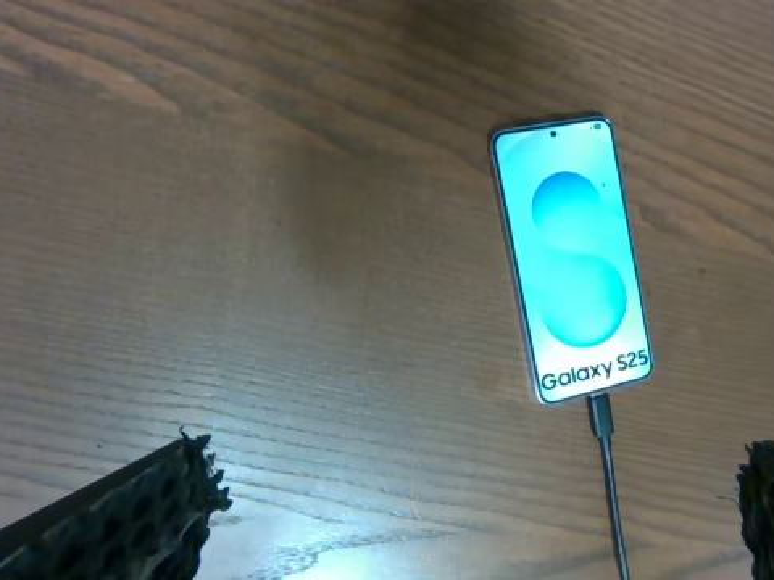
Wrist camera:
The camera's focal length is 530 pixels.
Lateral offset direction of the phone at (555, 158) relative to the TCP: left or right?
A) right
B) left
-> A)
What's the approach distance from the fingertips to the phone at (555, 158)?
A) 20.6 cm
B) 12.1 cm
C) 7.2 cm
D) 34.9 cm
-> A)
